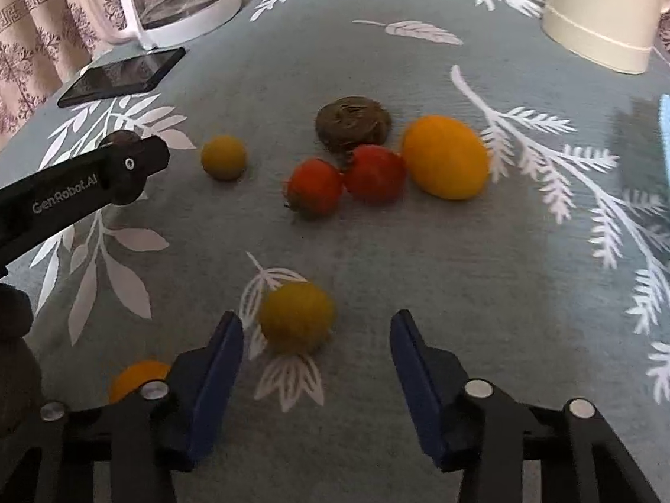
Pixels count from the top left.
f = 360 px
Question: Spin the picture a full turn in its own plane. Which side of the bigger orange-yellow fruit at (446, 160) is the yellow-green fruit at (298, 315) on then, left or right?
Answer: left

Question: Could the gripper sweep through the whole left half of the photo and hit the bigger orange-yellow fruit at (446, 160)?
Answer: no

